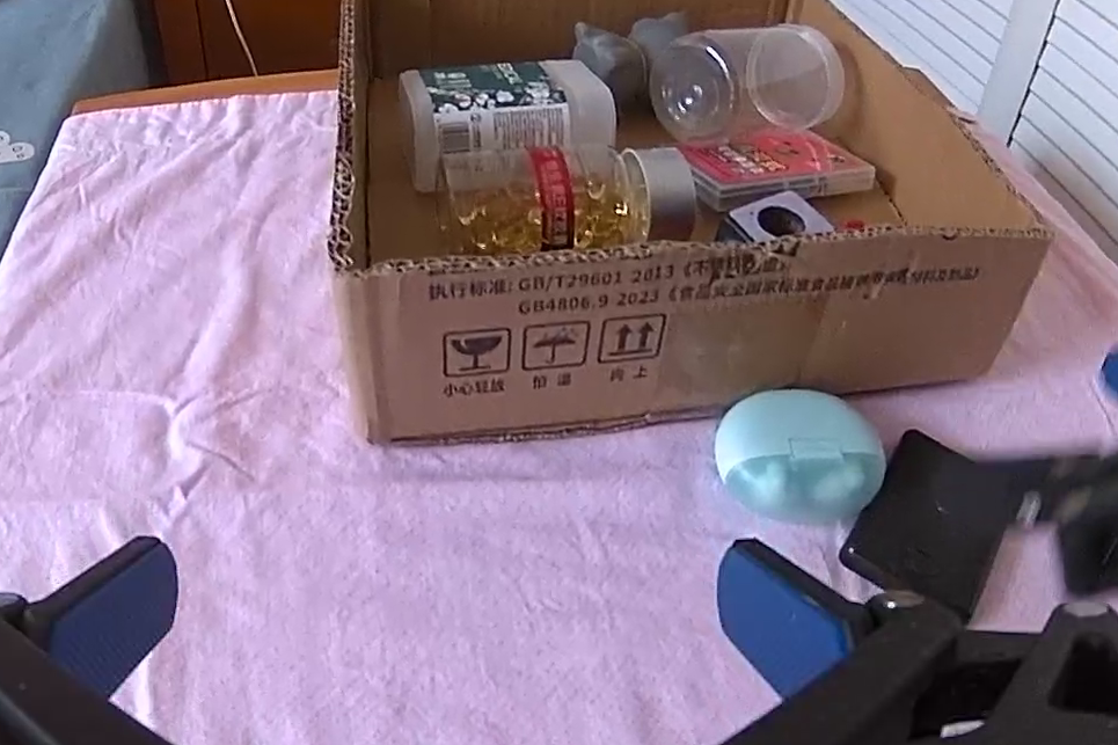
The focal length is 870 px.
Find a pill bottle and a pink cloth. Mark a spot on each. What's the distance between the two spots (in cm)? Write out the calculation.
Pill bottle: pixel (589, 194), depth ≈ 30.1 cm
Pink cloth: pixel (473, 613), depth ≈ 24.2 cm
Offset in the image plane ≈ 13.8 cm
Depth offset = 30.1 - 24.2 = 5.9 cm
Straight-line distance = √(offset in the image plane² + depth offset²) = √(13.8² + 5.9²) = 15.0 cm
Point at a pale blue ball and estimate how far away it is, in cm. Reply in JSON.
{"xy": [795, 455], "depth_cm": 25.4}
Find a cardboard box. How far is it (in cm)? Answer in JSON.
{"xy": [570, 341], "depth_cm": 25.7}
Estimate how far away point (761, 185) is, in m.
0.33
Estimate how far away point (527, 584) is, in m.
0.25
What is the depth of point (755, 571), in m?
0.12
